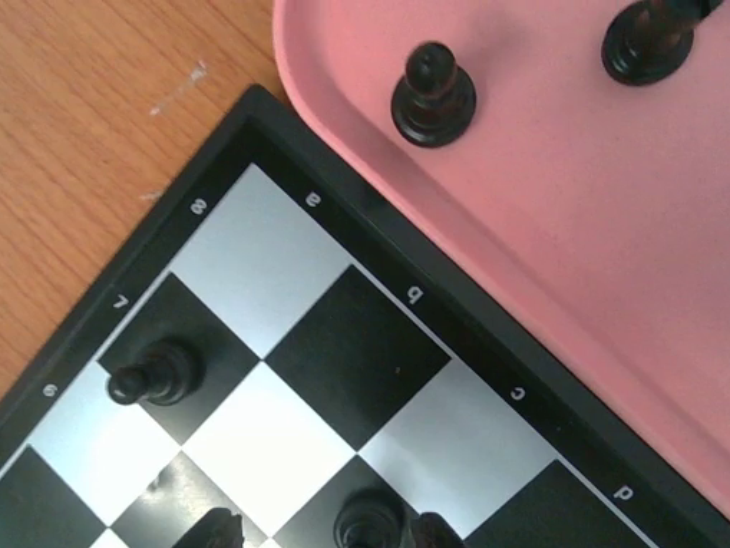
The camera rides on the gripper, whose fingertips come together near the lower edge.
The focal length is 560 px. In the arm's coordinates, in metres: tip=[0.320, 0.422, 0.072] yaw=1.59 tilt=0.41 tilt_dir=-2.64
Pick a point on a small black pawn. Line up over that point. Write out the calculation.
Small black pawn: pixel (370, 520)
Going straight down, the gripper lands at: (362, 472)
Gap right in the image: about 0.003 m
Gap up in the image: about -0.010 m
Image right, in the arm's axes = (cos(yaw), sin(yaw)) = (cos(1.59), sin(1.59)) = (-0.019, 1.000)
Image up, in the arm's axes = (-sin(yaw), cos(yaw)) = (-1.000, -0.019)
Move = gap right * image right + gap up * image up = 0.003 * (-0.019, 1.000) + (-0.010) * (-1.000, -0.019) = (0.010, 0.003) m
Target = tip + move = (0.320, 0.422) + (0.010, 0.003) = (0.330, 0.425) m
Distance to move = sqrt(0.010^2 + 0.003^2) = 0.010 m
Already lined up (within 0.02 m)? 0.010 < 0.02, so yes
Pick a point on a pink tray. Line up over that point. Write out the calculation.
Pink tray: pixel (613, 208)
Going straight down, the gripper lands at: (362, 472)
Gap right in the image: about 0.056 m
Gap up in the image: about 0.062 m
Image right, in the arm's axes = (cos(yaw), sin(yaw)) = (cos(1.59), sin(1.59)) = (-0.019, 1.000)
Image up, in the arm's axes = (-sin(yaw), cos(yaw)) = (-1.000, -0.019)
Move = gap right * image right + gap up * image up = 0.056 * (-0.019, 1.000) + 0.062 * (-1.000, -0.019) = (-0.063, 0.055) m
Target = tip + move = (0.320, 0.422) + (-0.063, 0.055) = (0.257, 0.477) m
Distance to move = sqrt((-0.063)^2 + 0.055^2) = 0.084 m
Already lined up (within 0.02 m)? 0.084 >= 0.02, so no
